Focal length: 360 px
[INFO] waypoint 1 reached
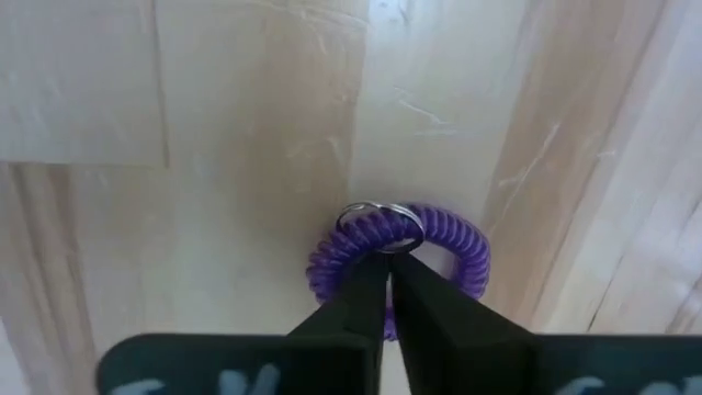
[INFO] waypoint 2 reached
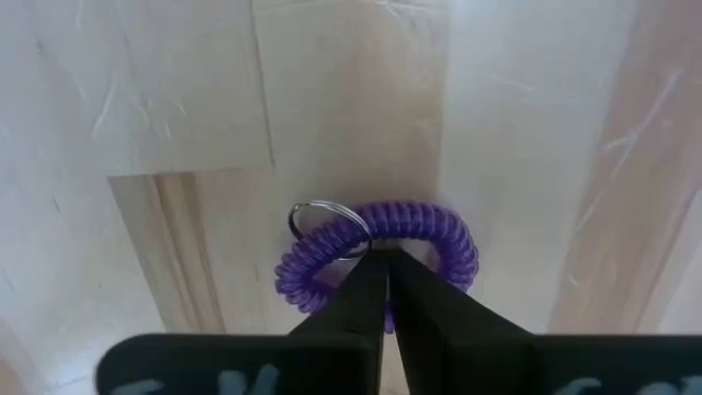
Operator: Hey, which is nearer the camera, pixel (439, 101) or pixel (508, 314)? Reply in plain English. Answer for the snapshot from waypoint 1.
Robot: Closer: pixel (439, 101)
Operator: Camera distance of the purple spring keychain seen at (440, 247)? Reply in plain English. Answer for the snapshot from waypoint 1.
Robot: About 10.7 cm.
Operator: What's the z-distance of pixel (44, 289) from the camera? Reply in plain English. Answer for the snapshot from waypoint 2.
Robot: The depth is 10.1 cm.
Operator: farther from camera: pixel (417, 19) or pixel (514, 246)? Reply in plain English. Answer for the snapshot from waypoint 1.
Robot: Pixel (514, 246) is more distant.
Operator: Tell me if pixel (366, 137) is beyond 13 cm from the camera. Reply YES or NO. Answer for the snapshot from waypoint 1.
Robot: NO
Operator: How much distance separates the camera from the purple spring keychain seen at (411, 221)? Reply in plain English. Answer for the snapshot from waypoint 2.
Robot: 9.3 cm or so.
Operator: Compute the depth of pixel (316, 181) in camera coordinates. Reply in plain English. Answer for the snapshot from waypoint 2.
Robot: 9.1 cm from the camera.
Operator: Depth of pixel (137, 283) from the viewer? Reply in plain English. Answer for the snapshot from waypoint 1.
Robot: I'd say 9.4 cm.
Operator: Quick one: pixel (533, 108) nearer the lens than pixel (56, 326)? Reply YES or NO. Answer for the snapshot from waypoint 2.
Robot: YES
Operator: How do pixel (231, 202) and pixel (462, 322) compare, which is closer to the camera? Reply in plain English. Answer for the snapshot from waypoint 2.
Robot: I'd say pixel (462, 322).
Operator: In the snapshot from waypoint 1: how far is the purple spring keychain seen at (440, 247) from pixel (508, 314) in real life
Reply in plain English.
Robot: Estimated: 4.2 cm.
